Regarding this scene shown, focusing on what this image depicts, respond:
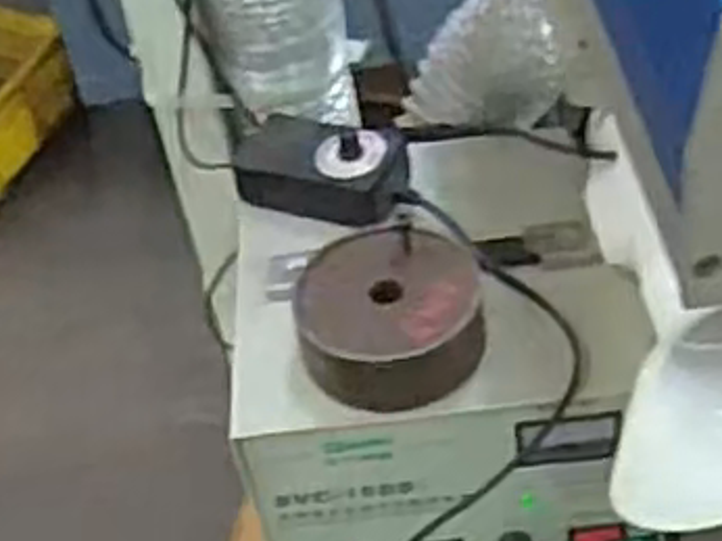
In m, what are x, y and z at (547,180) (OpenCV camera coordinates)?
(0.103, -0.049, 0.743)

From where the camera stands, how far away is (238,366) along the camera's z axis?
0.677 metres

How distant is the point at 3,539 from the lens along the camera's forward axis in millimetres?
1930

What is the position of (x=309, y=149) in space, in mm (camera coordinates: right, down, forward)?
(-27, -64, 730)

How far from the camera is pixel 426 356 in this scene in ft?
2.029

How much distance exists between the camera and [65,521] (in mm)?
1973

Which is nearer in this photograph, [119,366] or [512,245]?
[512,245]

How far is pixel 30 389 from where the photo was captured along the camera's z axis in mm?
2097

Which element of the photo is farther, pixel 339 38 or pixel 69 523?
pixel 69 523

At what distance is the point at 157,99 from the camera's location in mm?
802

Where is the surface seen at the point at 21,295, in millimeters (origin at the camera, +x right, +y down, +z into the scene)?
(-539, 42, 2177)

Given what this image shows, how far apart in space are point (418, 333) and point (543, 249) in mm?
104

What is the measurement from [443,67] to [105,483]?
4.495 ft

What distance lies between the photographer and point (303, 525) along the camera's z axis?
0.691m

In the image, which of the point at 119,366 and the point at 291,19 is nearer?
the point at 291,19

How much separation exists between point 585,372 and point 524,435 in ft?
0.138

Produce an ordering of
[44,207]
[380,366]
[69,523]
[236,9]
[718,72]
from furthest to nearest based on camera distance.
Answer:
[44,207] → [69,523] → [236,9] → [380,366] → [718,72]

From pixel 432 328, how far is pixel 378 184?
0.402 feet

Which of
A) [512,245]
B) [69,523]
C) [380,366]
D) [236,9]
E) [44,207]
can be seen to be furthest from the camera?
[44,207]

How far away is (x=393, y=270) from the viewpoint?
64.4 cm

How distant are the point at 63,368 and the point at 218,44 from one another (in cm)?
142.9

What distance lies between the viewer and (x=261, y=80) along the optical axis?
0.802 meters

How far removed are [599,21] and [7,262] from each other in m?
1.863
